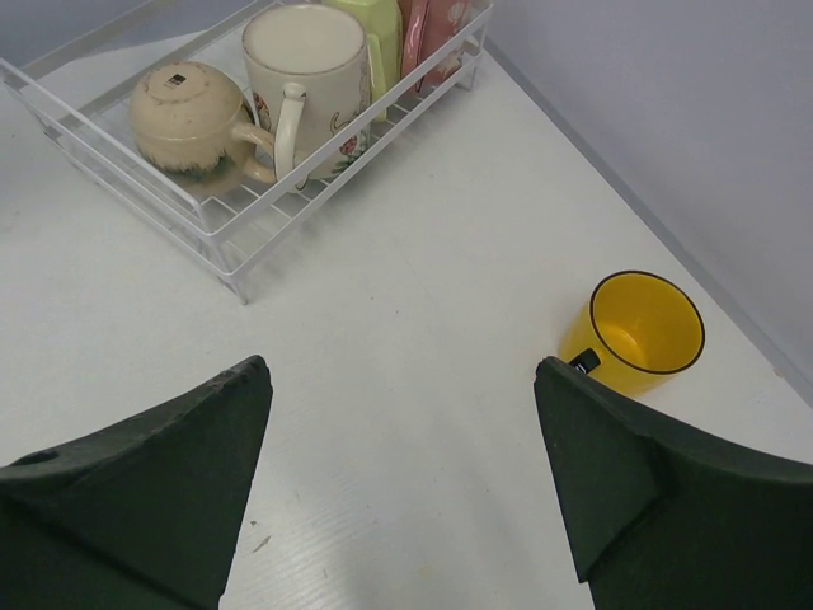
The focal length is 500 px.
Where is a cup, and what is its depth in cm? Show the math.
Pixel: (302, 50)
Edges: (255, 98), (369, 69)
Size in the image = √((369 - 255)² + (98 - 69)²) = 118 px
Physical size ≈ 9.8 cm
Depth = focal length · physical size / size in the image = 500 · 9.8 / 118 = 41.5 cm
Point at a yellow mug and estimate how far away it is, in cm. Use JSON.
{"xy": [639, 331], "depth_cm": 43.3}
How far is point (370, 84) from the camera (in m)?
0.434
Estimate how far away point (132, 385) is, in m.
0.408
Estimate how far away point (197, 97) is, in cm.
39.0
